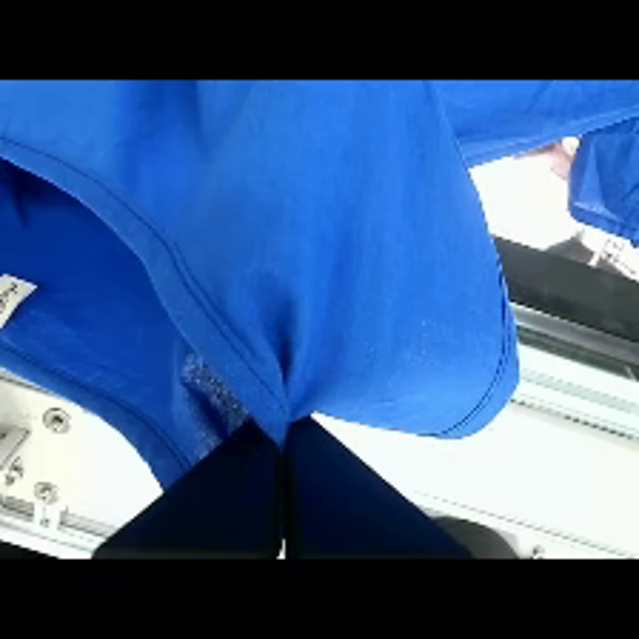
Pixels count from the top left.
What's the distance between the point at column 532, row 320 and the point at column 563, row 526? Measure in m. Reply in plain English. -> ~0.16 m
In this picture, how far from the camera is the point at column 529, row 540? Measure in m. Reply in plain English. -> Depth: 0.46 m.
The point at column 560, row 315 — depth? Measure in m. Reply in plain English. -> It's about 0.38 m away.
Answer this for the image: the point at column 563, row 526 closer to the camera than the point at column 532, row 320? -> no
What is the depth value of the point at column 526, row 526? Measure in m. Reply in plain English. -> It's roughly 0.45 m from the lens.
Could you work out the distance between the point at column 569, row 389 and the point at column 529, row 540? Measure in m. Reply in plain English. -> Around 0.12 m, point to point.
